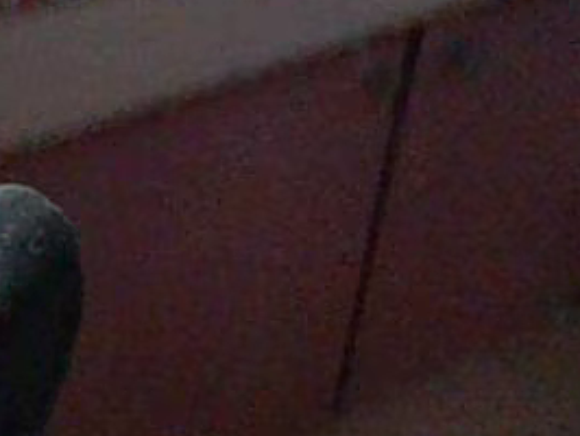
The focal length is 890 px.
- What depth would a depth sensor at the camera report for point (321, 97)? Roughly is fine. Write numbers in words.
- nineteen inches
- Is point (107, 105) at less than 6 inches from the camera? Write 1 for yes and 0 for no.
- 0
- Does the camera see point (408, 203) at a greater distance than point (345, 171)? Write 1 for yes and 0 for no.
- 1
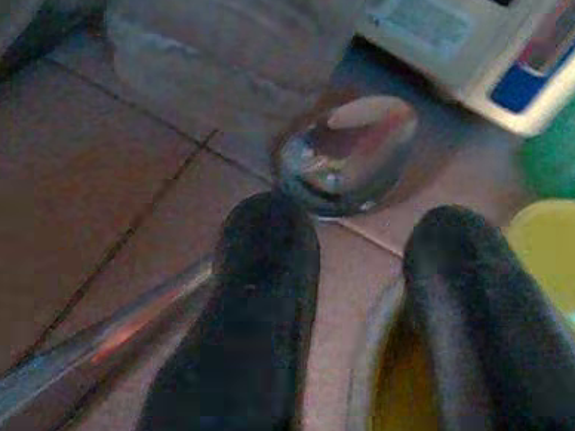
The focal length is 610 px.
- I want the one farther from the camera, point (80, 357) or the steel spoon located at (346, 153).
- the steel spoon located at (346, 153)
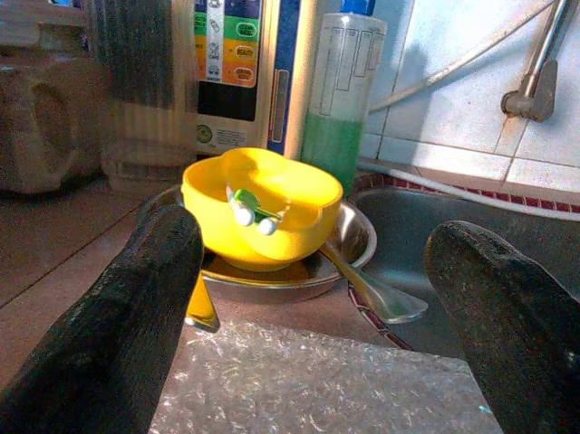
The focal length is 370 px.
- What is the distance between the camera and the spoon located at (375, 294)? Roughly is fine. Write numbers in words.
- seven inches
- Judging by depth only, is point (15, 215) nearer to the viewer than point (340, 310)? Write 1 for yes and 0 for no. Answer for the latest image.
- 0
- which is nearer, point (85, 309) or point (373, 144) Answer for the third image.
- point (85, 309)
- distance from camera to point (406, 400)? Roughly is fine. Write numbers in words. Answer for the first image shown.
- thirty-eight inches
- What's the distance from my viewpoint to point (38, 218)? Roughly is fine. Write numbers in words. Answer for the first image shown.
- four inches
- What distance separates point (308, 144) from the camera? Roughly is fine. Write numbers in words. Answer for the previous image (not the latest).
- nine inches
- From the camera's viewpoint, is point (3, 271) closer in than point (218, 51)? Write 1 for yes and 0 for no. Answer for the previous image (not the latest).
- 1
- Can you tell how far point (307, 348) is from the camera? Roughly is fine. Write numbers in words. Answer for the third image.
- seven inches
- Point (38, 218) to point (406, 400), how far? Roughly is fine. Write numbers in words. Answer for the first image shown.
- thirty-five inches
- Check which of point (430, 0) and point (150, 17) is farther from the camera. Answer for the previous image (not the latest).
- point (430, 0)
